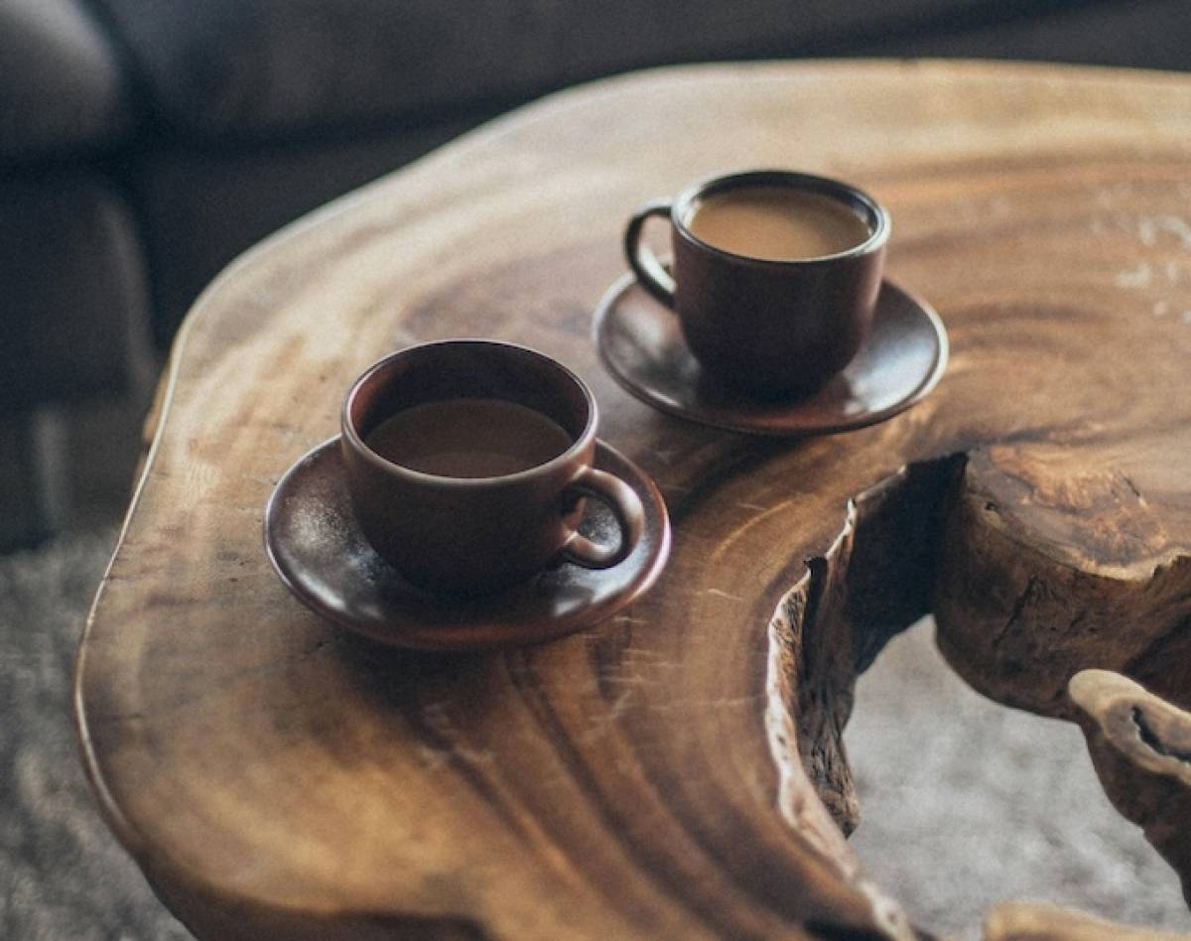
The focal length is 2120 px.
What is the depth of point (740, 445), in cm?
88.0
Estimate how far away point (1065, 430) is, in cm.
90.1
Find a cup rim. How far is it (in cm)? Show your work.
Location: (461, 480)
Edge pixels: (339, 413), (596, 416)
Span in the image = sqrt((596 - 339)^2 + (416 - 413)^2) = 257 px
Physical span ≈ 9.0 cm
Distance = focal length * physical span / span in the image = 2120 * 9.0 / 257 = 74.2 cm
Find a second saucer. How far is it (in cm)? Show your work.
Location: (719, 405)
Edge pixels: (601, 357), (940, 376)
Span in the image = sqrt((940 - 601)^2 + (376 - 357)^2) = 340 px
Physical span ≈ 14.4 cm
Distance = focal length * physical span / span in the image = 2120 * 14.4 / 340 = 89.8 cm
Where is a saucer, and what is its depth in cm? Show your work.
Location: (436, 619)
Edge pixels: (268, 552), (654, 580)
Span in the image = sqrt((654 - 268)^2 + (580 - 552)^2) = 387 px
Physical span ≈ 13.8 cm
Distance = focal length * physical span / span in the image = 2120 * 13.8 / 387 = 75.6 cm
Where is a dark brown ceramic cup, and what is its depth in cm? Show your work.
Location: (481, 506)
Edge pixels: (343, 404), (631, 549)
Span in the image = sqrt((631 - 343)^2 + (549 - 404)^2) = 322 px
Physical span ≈ 11.3 cm
Distance = focal length * physical span / span in the image = 2120 * 11.3 / 322 = 74.4 cm
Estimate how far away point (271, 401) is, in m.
0.891
